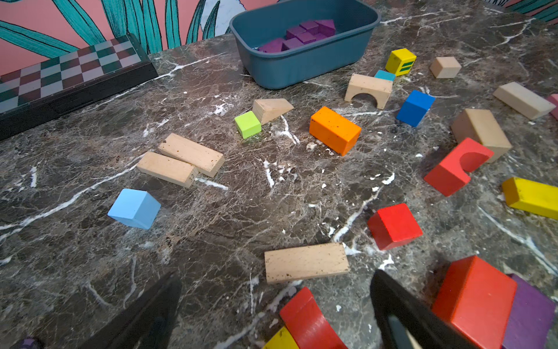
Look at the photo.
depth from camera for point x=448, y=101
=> That's 302mm.
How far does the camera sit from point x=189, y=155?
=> The depth is 252mm.
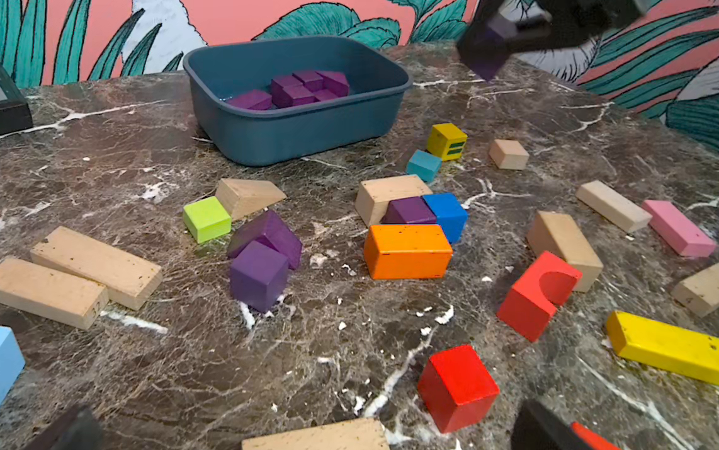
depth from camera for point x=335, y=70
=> That's 561mm.
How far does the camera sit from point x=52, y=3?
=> The depth is 442mm.
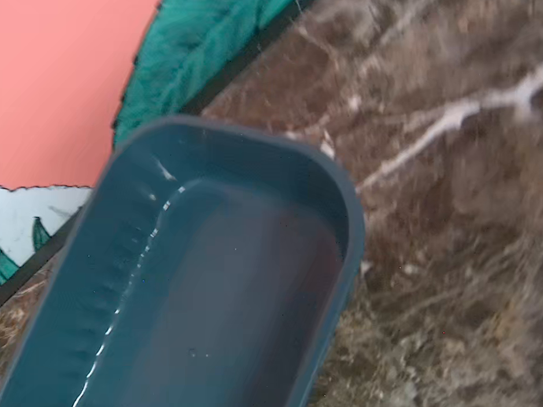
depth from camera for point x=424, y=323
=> That's 227mm.
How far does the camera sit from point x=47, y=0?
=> The depth is 220mm.
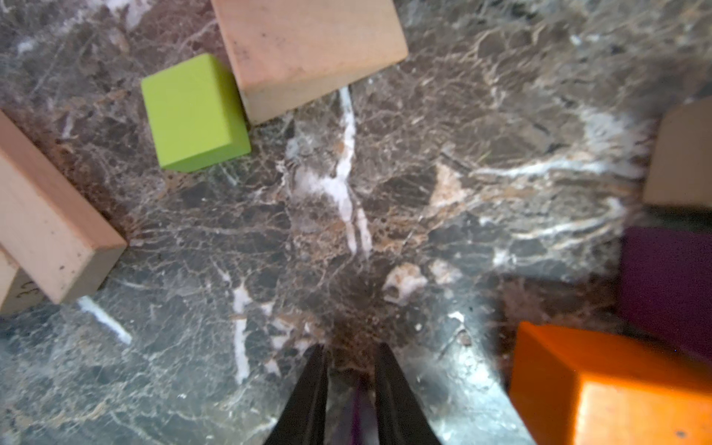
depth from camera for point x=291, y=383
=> That's 102mm.
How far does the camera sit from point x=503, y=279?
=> The depth is 90mm.
